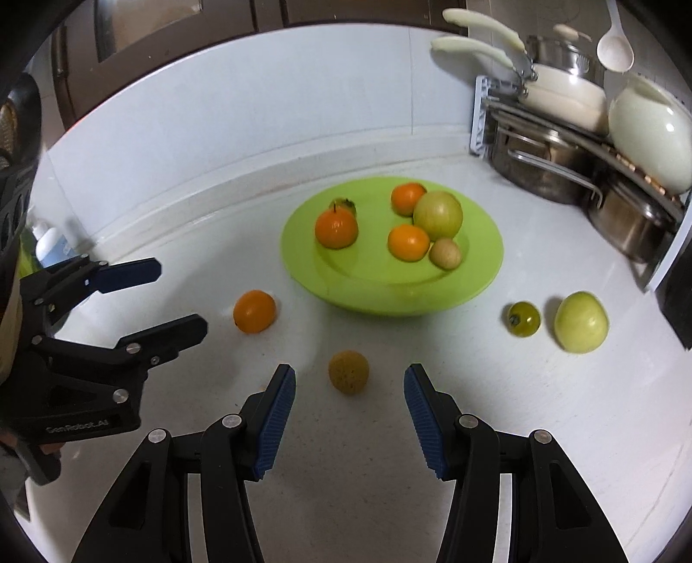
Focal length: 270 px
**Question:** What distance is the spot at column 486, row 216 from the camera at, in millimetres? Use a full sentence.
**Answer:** From the viewpoint of this photo, the spot at column 486, row 216 is 251 millimetres away.

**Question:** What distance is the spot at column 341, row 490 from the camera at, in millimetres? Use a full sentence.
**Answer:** From the viewpoint of this photo, the spot at column 341, row 490 is 127 millimetres away.

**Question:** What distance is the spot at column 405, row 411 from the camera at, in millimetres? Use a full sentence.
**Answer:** From the viewpoint of this photo, the spot at column 405, row 411 is 157 millimetres away.

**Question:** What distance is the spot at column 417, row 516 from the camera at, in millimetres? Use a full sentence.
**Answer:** From the viewpoint of this photo, the spot at column 417, row 516 is 111 millimetres away.

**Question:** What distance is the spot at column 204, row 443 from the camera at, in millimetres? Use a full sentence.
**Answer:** From the viewpoint of this photo, the spot at column 204, row 443 is 62 millimetres away.

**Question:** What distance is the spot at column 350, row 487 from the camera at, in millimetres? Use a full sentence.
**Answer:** From the viewpoint of this photo, the spot at column 350, row 487 is 128 millimetres away.

